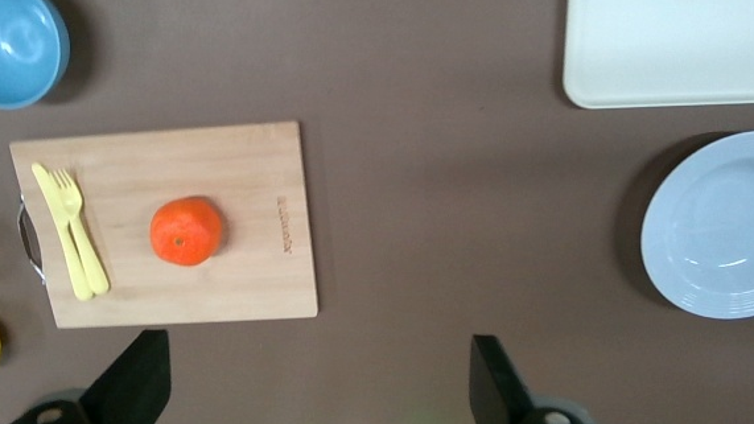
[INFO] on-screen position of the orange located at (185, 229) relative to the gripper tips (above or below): above
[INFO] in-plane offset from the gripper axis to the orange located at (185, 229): left: 0.16 meters; down: 0.03 meters
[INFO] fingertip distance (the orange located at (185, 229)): 0.40 meters
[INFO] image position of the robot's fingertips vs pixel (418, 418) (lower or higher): higher
